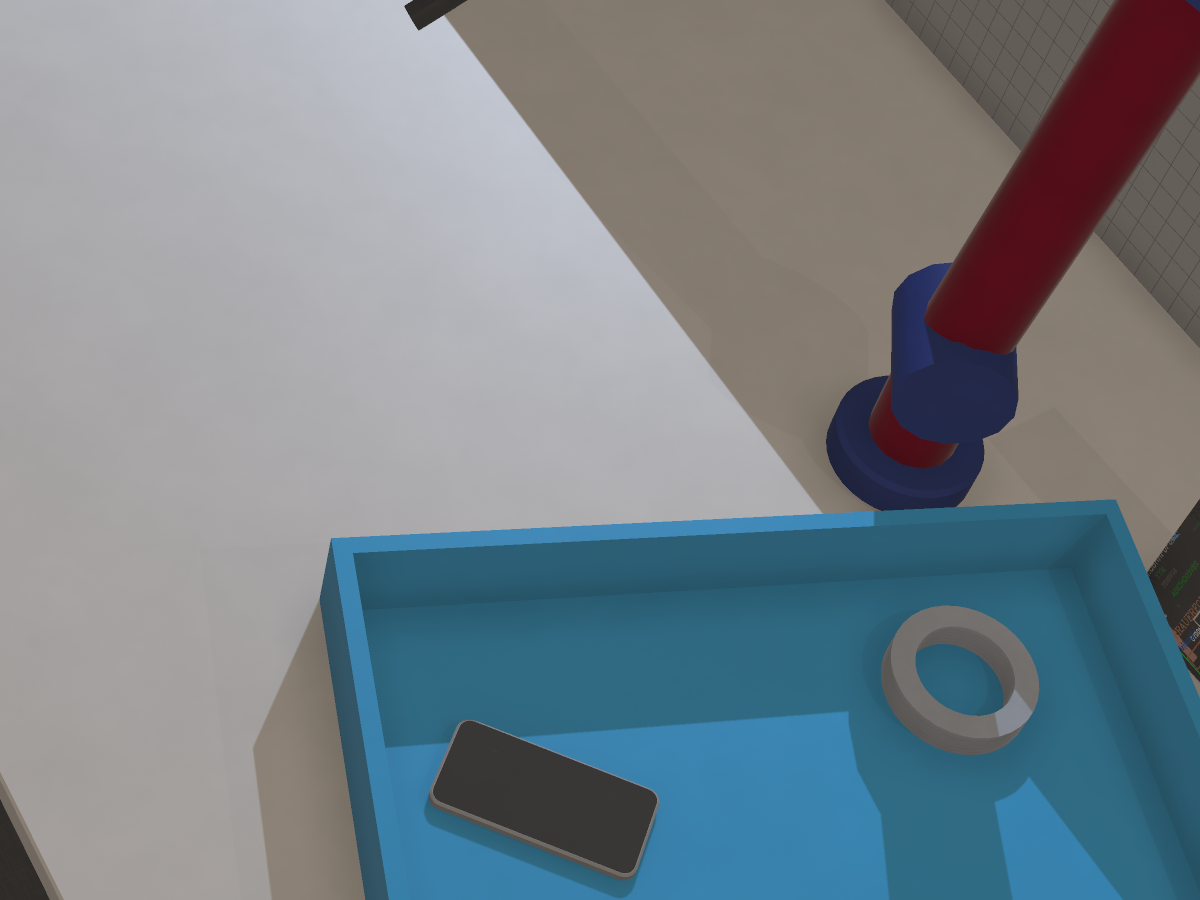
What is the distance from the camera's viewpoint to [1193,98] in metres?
1.77

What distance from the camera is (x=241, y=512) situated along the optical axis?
5.038 ft

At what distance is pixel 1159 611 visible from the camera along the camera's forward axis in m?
1.56

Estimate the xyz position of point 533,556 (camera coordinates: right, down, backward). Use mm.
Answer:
(-47, 75, -1492)

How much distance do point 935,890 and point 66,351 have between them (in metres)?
0.74

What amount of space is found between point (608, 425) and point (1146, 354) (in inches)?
19.64

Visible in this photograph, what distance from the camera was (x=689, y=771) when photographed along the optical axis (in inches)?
58.17

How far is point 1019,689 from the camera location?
1550mm

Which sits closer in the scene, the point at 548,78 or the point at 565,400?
the point at 565,400

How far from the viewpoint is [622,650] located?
1528 mm

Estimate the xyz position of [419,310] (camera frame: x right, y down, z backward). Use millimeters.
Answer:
(-143, -111, -1689)

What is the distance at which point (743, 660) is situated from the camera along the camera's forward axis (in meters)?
1.54

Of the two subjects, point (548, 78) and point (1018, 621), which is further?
point (548, 78)

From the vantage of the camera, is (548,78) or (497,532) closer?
(497,532)

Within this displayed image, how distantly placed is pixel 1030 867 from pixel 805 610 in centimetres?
24.6

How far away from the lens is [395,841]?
1318mm

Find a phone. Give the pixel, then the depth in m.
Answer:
[545,799], 1.431 m

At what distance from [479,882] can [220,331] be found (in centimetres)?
49.3
